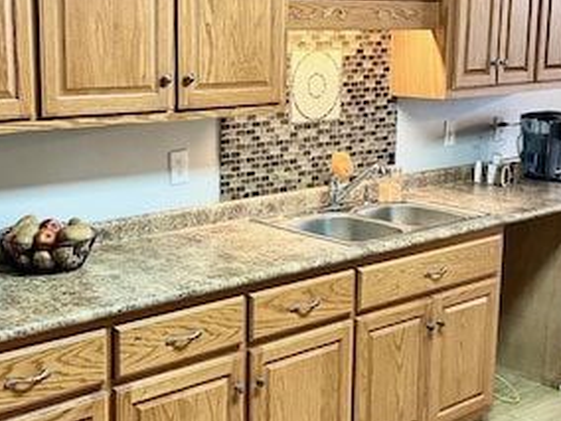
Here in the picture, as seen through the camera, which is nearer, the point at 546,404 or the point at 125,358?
the point at 125,358

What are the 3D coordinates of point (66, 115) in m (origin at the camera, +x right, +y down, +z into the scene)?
(-0.59, -0.26, 2.58)

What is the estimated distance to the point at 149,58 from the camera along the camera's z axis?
8.97 feet

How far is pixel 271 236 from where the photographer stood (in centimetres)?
323

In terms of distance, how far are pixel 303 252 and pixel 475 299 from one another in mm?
882

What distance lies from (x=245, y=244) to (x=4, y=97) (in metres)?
0.99

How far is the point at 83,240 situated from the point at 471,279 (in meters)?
1.53

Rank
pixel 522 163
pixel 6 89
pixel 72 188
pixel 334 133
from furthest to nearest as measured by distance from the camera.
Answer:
pixel 522 163 > pixel 334 133 > pixel 72 188 > pixel 6 89

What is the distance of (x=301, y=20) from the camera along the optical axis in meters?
3.21

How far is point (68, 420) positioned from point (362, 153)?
76.7 inches

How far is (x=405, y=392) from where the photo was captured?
3.35 metres

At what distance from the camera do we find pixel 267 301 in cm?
280

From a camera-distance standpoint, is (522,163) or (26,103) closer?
(26,103)

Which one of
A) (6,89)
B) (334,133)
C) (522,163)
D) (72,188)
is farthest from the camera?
(522,163)

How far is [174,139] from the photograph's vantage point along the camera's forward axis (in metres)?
3.23

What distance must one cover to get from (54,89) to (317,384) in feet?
4.08

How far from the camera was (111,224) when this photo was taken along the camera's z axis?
3069 mm

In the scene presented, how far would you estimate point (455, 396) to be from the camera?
11.7 feet

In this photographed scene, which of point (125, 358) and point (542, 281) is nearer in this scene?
point (125, 358)

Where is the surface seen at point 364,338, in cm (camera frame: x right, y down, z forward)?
(28, 43, 315)

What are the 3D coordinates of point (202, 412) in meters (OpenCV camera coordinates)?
(-0.22, 0.58, 2.68)

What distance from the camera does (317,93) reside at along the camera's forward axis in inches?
145

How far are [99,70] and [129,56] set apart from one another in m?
0.11
